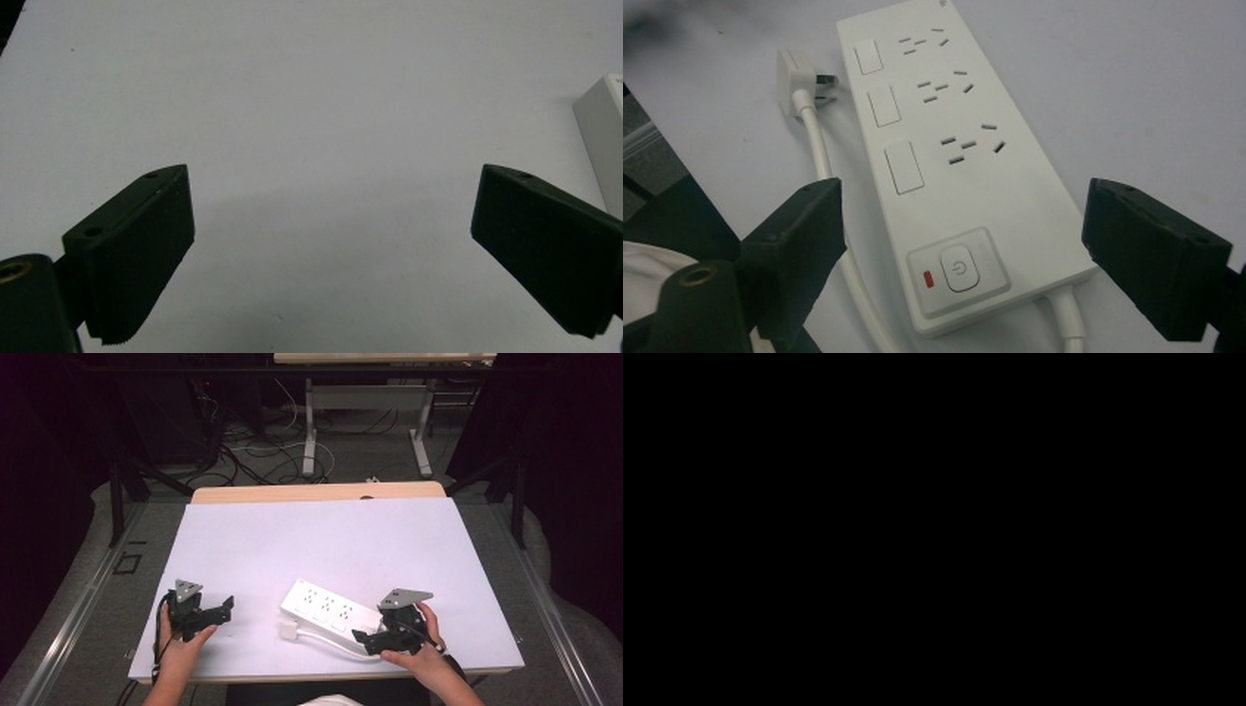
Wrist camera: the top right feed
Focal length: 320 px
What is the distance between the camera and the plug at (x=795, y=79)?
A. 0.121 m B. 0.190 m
B
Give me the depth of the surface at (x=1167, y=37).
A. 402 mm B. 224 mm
B
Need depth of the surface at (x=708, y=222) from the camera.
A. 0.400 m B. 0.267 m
B
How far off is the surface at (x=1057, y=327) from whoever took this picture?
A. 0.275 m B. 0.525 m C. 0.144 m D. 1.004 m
C
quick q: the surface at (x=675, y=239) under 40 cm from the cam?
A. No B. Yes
B
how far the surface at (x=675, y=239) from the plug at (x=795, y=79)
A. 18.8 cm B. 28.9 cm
A
